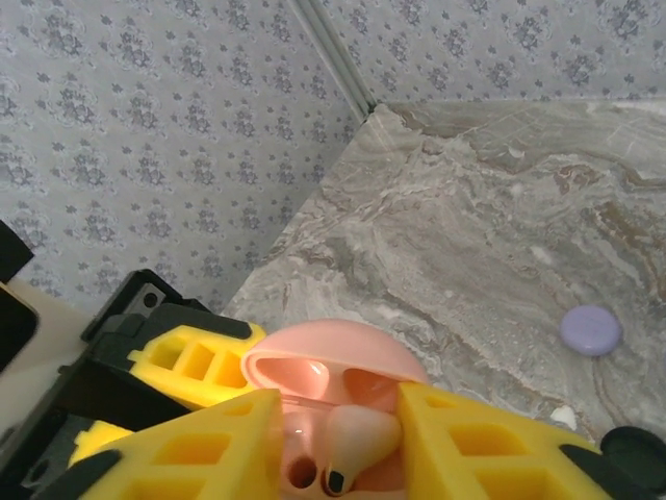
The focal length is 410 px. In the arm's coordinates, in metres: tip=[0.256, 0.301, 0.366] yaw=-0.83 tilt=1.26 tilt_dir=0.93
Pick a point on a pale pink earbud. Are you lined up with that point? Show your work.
Pale pink earbud: pixel (359, 438)
Spot straight below the gripper: (338, 404)
Gap right in the picture ≈ 0.005 m
Gap up in the picture ≈ -0.009 m
Picture right, in the arm's axes = (cos(yaw), sin(yaw)) = (cos(-0.83), sin(-0.83)) = (0.675, -0.738)
Picture up, in the arm's axes = (-sin(yaw), cos(yaw)) = (0.738, 0.675)
Move = gap right × picture right + gap up × picture up = 0.005 × (0.675, -0.738) + (-0.009) × (0.738, 0.675) = (-0.003, -0.010) m
Goal = tip + move = (0.256, 0.301) + (-0.003, -0.010) = (0.253, 0.291) m
Length of the move = √((-0.003)² + (-0.010)²) = 0.010 m
Lined up (within 0.02 m)? 0.010 < 0.02, so yes
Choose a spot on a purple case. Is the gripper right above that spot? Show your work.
Purple case: pixel (590, 329)
Spot straight below the gripper: (338, 404)
Gap right in the picture ≈ 0.091 m
Gap up in the picture ≈ 0.168 m
Picture right, in the arm's axes = (cos(yaw), sin(yaw)) = (cos(-0.83), sin(-0.83)) = (0.675, -0.738)
Picture up, in the arm's axes = (-sin(yaw), cos(yaw)) = (0.738, 0.675)
Move = gap right × picture right + gap up × picture up = 0.091 × (0.675, -0.738) + 0.168 × (0.738, 0.675) = (0.185, 0.046) m
Goal = tip + move = (0.256, 0.301) + (0.185, 0.046) = (0.441, 0.347) m
Length of the move = √(0.185² + 0.046²) = 0.191 m
Lined up (within 0.02 m)? 0.191 ≥ 0.02, so no
